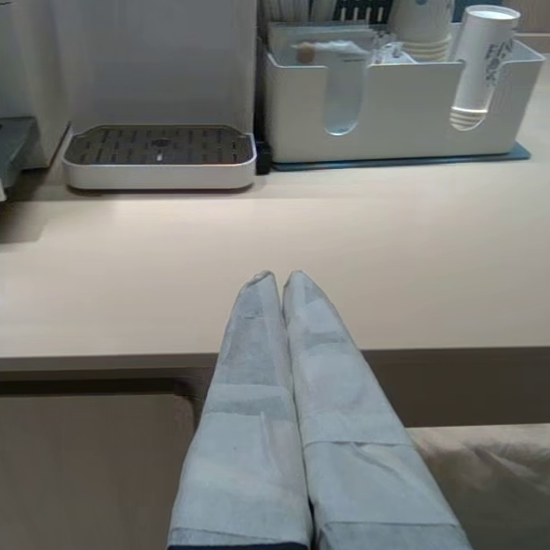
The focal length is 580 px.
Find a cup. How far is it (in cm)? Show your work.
Location: (487, 38)
Edges: (451, 54), (498, 69)
Apparent size = sqrt((498 - 451)**2 + (69 - 54)**2) = 49 px
Actual size ~ 4.8 cm
Depth = focal length * actual size / apparent size = 580 * 4.8 / 49 = 56.8 cm
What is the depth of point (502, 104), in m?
0.59
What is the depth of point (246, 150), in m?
0.57
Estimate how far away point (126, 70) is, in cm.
57.3
